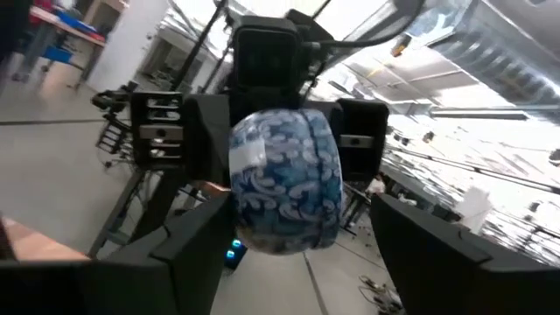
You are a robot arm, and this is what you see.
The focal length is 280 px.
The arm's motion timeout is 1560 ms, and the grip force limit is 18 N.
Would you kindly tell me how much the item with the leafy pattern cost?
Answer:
I'm sorry, but the photo can't show what it cost.
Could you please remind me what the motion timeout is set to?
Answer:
1560 ms
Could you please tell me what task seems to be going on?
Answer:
Possibly passing an object between grippers.
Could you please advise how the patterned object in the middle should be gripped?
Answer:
Gently, by its opposite sides.
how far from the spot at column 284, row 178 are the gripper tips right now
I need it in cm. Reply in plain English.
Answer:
The gap between the jaw tips and the spot at column 284, row 178 is about 1.5 centimeters.
